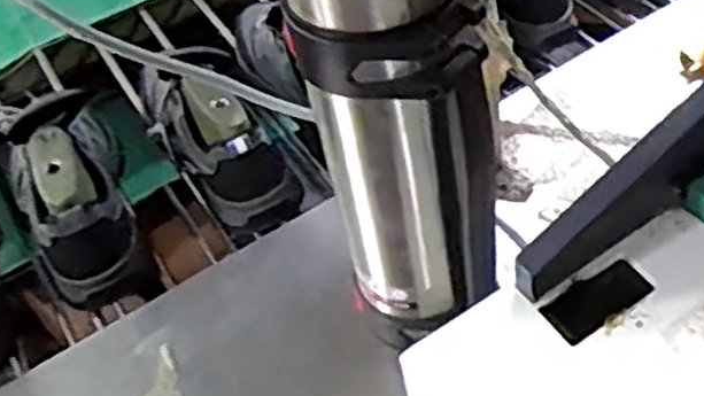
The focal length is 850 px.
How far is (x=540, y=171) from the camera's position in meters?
0.84

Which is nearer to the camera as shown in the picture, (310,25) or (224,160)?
(310,25)

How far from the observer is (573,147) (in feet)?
2.75

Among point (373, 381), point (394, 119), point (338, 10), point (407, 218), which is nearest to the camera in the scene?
point (338, 10)

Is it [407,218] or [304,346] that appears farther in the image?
[304,346]

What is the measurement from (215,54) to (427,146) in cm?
38.1

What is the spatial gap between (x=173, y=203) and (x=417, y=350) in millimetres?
888

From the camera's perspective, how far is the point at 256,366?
0.74 meters

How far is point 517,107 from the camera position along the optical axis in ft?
2.97

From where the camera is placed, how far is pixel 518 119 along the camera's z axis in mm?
899

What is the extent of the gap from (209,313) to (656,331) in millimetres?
400

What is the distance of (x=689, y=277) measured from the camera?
0.57m

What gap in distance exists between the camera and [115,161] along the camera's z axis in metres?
0.95

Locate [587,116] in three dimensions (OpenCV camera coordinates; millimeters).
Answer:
(246, -84, 860)

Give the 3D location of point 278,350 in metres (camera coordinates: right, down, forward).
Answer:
(-0.059, 0.127, 0.746)

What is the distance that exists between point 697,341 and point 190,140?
548 millimetres

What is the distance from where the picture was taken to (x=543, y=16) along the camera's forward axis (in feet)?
3.15

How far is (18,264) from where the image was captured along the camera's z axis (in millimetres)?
1286

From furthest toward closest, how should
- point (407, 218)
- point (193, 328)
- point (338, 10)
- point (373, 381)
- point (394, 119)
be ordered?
point (193, 328) > point (373, 381) > point (407, 218) > point (394, 119) > point (338, 10)

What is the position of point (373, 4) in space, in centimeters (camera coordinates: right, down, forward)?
(1.3, -11.2, 48.7)

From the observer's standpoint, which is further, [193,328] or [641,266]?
[193,328]

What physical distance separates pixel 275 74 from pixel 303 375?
374 millimetres

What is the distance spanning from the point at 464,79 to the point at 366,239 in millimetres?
183
